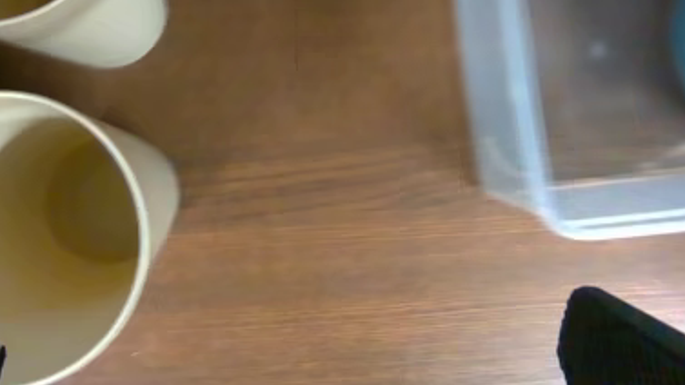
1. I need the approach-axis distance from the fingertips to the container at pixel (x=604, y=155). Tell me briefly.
Around 243 millimetres to go.
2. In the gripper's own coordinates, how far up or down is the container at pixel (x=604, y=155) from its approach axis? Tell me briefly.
Go 109 millimetres down.
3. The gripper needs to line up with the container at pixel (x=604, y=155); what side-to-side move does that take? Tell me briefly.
About 196 millimetres right.
